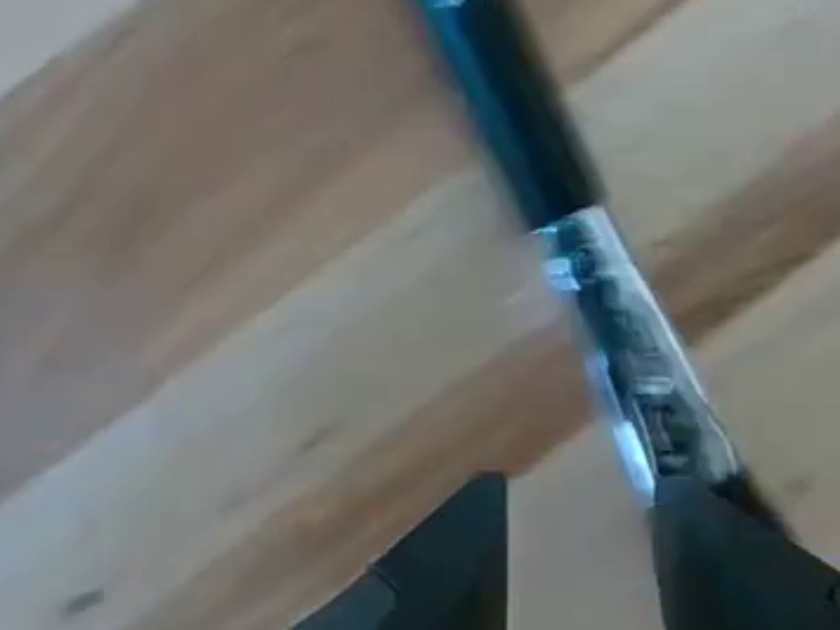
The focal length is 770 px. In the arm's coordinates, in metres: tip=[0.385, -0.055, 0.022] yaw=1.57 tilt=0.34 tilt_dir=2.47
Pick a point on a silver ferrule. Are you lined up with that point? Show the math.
Silver ferrule: pixel (652, 402)
Where the gripper would land: (575, 501)
Offset right in the picture: about 0.011 m
Offset up in the picture: about 0.015 m
Picture right, in the arm's axes = (cos(yaw), sin(yaw)) = (cos(1.57), sin(1.57)) = (0.001, 1.000)
Picture up, in the arm's axes = (-sin(yaw), cos(yaw)) = (-1.000, 0.001)
Move = offset right * picture right + offset up * picture up = 0.011 * (0.001, 1.000) + 0.015 * (-1.000, 0.001) = (-0.015, 0.011) m
Goal = tip + move = (0.385, -0.055) + (-0.015, 0.011) = (0.370, -0.044) m
Length of the move = sqrt((-0.015)^2 + 0.011^2) = 0.019 m
Lined up (within 0.02 m)? 0.019 < 0.02, so yes
